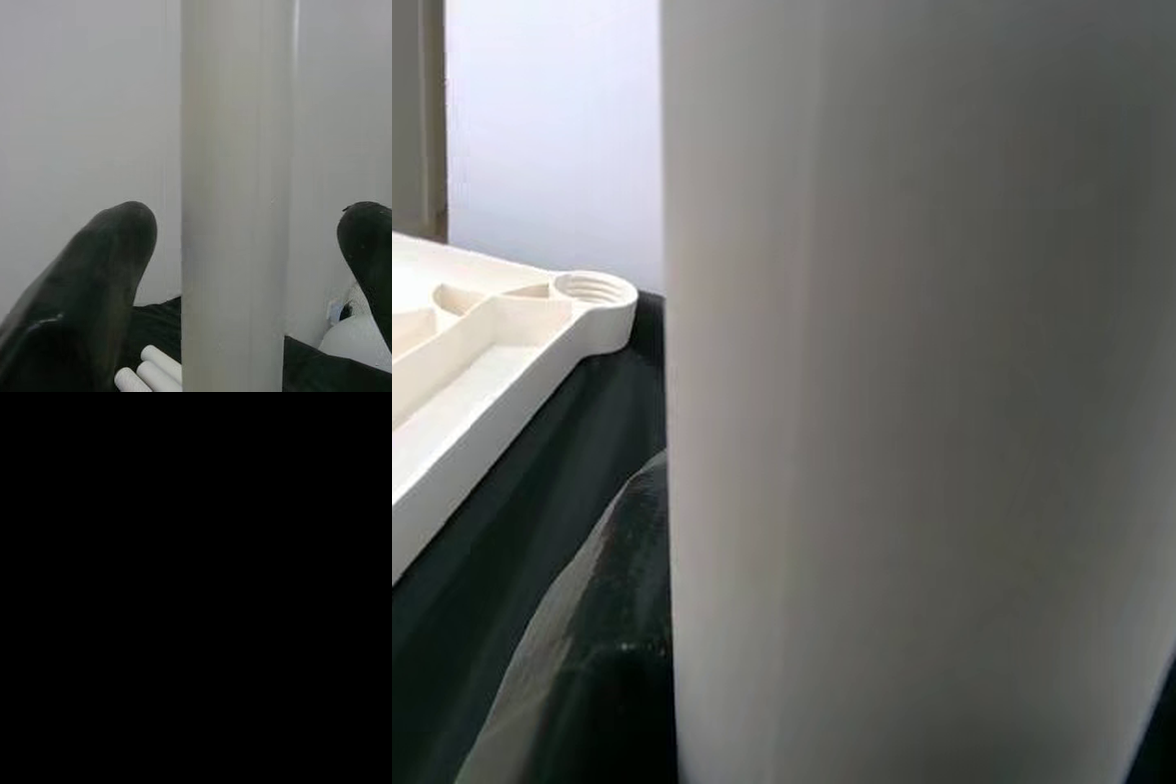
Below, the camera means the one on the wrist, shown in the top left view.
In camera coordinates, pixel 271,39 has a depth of 0.081 m.
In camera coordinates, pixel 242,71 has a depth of 0.082 m.
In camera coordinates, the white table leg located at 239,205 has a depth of 0.087 m.
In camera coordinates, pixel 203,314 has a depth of 0.098 m.
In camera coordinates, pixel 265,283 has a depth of 0.092 m.
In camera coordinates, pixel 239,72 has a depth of 0.082 m.
